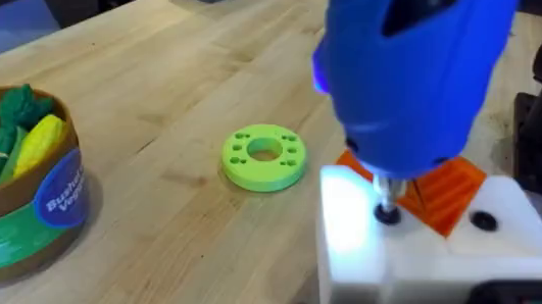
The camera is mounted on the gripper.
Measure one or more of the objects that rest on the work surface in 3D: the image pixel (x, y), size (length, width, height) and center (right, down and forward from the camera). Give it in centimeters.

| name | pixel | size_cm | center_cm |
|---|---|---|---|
| green plastic ring | [256, 157] | [8.6, 7.9, 2.1] | [-0.7, 0.9, 39.5] |

